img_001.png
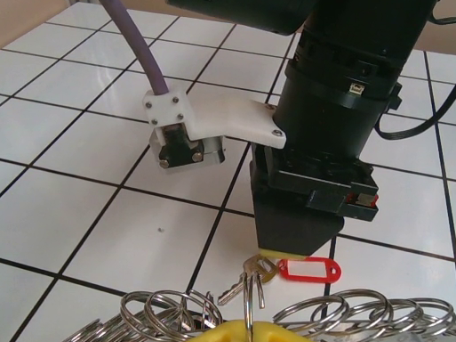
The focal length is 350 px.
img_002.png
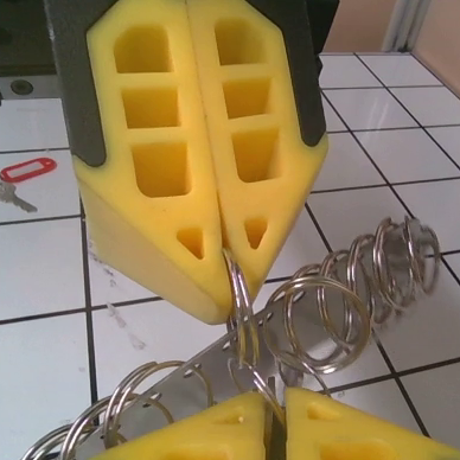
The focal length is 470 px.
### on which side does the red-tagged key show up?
left

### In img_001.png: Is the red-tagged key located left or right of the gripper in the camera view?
right

